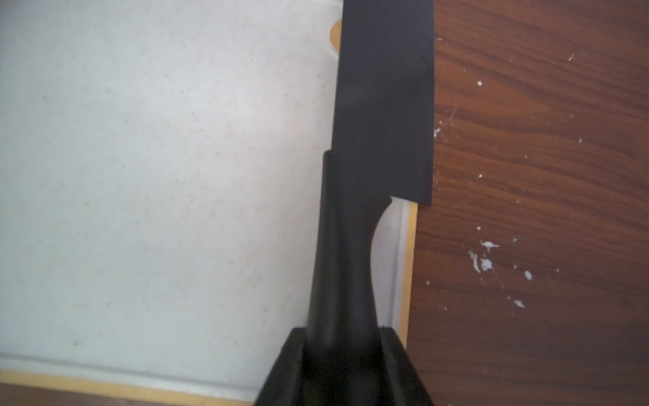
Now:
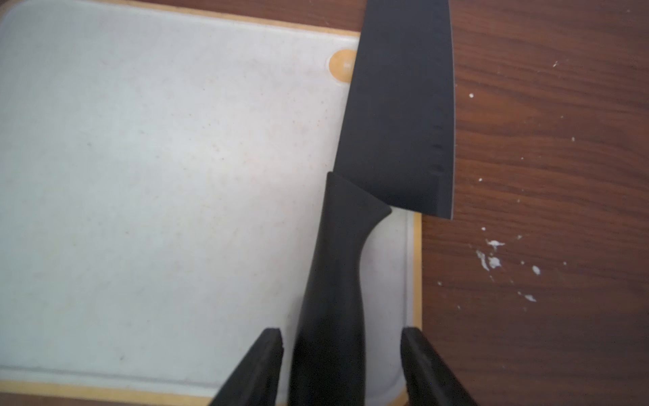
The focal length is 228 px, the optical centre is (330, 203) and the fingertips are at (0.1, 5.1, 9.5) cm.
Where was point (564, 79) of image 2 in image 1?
[578, 75]
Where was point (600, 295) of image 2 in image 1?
[590, 306]
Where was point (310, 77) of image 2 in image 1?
[307, 46]
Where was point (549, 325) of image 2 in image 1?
[535, 333]
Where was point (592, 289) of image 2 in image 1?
[583, 299]
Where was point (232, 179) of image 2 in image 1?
[211, 154]
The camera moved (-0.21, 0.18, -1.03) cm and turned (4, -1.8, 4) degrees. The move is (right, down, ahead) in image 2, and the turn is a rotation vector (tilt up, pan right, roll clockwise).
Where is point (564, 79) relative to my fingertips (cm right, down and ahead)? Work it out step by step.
Match in image 1: (578, 75)
Lens distortion: small, but non-square pixels can throw off triangulation
Estimated depth ≈ 16.7 cm
Right of the camera ≈ 17.2 cm
Down from the camera ≈ -8.5 cm
From the fingertips = (right, down, depth) - fingertips = (17.2, -8.5, 16.7) - (0.1, 5.1, 9.5) = (17.1, -13.6, 7.2) cm
If I closed now, would that point be between the fingertips? no
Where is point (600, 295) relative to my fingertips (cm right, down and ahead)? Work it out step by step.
Match in image 1: (590, 306)
Lens distortion: small, but non-square pixels can throw off triangulation
Estimated depth ≈ 12.5 cm
Right of the camera ≈ 14.9 cm
Down from the camera ≈ 4.8 cm
From the fingertips = (right, down, depth) - fingertips = (14.9, 4.8, 12.5) - (0.1, 5.1, 9.5) = (14.8, -0.3, 3.0) cm
If I closed now, would that point be between the fingertips? no
